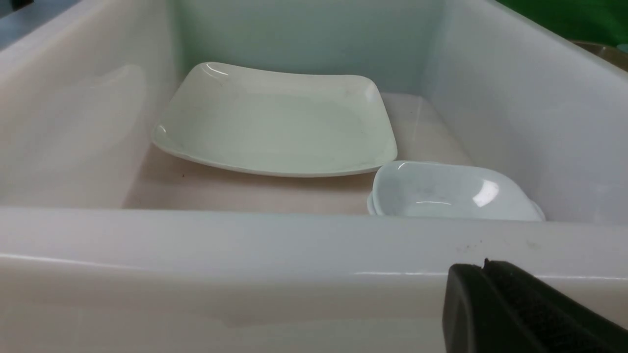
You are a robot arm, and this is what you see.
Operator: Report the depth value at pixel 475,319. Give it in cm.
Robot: Around 9.1 cm.
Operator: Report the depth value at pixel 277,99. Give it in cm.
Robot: Around 55.4 cm.
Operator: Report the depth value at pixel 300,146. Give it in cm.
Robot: Around 46.2 cm.
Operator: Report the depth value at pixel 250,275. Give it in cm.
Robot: Around 12.9 cm.
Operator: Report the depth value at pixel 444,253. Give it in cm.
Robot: Around 13.6 cm.
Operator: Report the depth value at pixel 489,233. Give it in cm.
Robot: Around 14.4 cm.
